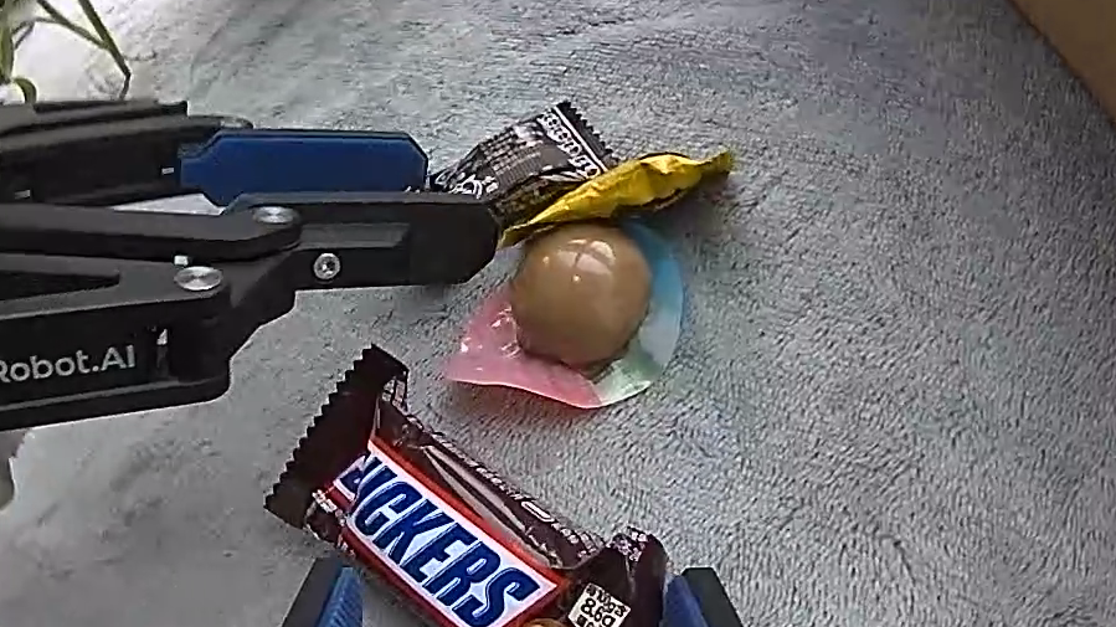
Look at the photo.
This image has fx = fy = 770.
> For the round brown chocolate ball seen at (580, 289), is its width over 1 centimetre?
yes
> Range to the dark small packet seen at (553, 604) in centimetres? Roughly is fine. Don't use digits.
twelve centimetres
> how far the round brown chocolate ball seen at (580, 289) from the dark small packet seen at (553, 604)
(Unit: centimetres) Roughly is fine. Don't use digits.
six centimetres
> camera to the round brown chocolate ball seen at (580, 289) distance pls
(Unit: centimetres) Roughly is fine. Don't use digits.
fourteen centimetres
